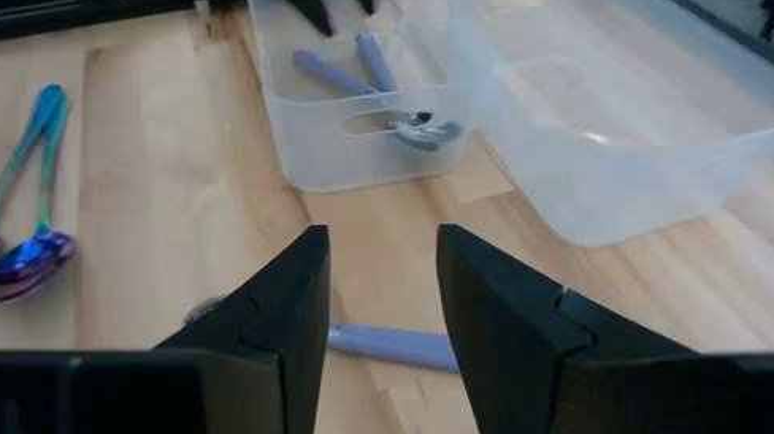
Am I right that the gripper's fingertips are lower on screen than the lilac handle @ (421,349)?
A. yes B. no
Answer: B.
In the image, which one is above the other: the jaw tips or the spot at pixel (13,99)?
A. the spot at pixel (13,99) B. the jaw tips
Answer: A.
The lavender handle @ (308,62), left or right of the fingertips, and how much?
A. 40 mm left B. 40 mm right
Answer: A.
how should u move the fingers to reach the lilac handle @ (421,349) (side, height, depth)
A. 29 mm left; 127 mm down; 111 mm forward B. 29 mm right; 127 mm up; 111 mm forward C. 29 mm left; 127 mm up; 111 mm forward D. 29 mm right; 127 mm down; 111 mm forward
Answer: D.
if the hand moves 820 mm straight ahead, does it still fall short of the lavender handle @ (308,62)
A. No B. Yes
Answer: A.
